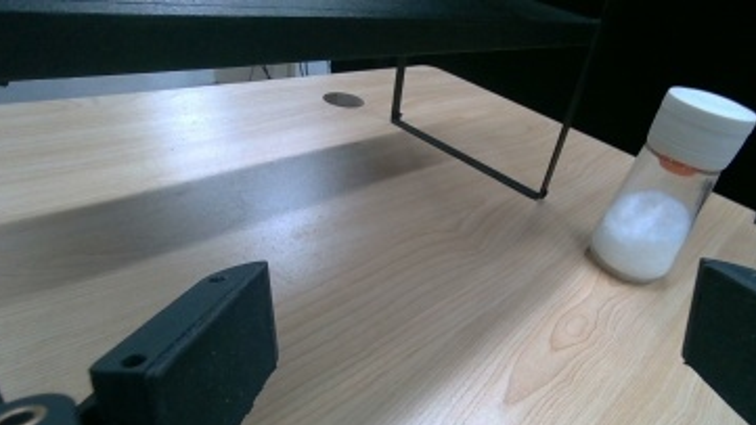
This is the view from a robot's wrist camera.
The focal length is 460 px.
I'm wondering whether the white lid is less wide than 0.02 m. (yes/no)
no
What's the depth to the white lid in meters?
0.279 m
